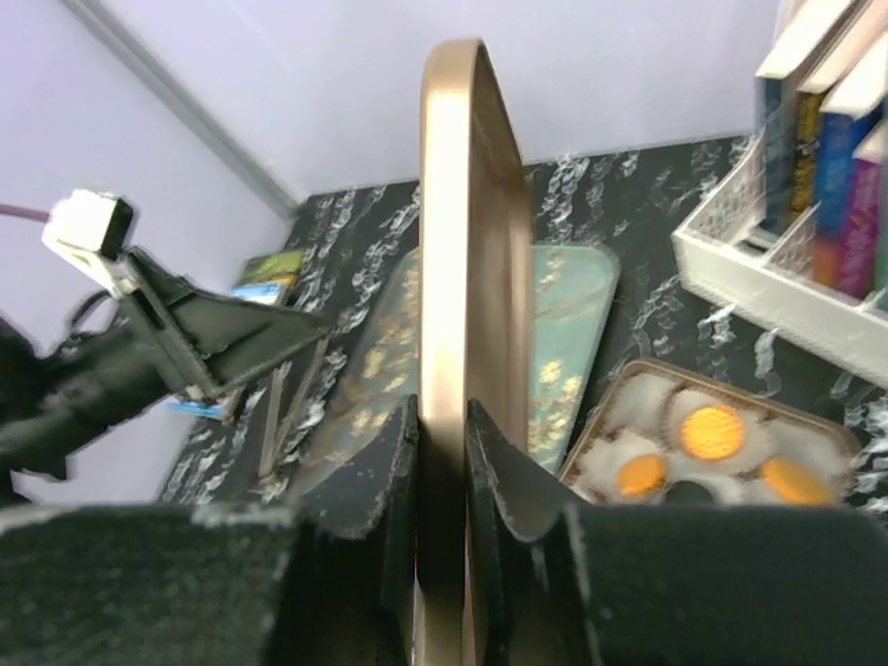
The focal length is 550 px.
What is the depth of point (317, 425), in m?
0.70
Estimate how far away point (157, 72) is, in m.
0.80
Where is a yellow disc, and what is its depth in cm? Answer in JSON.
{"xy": [713, 433], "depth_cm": 46.7}
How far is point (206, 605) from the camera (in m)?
0.03
